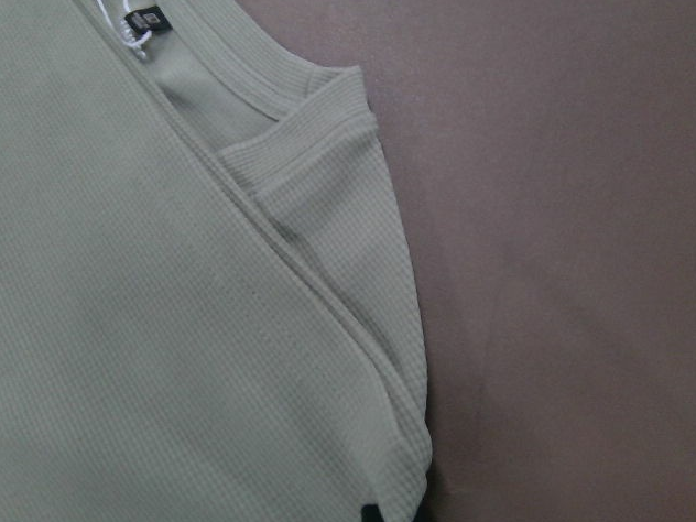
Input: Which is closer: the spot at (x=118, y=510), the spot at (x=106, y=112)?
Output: The spot at (x=118, y=510)
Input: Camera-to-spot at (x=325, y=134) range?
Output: Approx. 18.3 cm
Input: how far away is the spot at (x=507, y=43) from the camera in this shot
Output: Approx. 18.3 cm
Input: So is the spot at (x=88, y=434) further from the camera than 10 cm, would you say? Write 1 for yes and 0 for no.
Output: 1
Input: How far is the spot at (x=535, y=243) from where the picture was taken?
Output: Approx. 16.8 cm
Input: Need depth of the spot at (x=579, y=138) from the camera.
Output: Approx. 17.2 cm
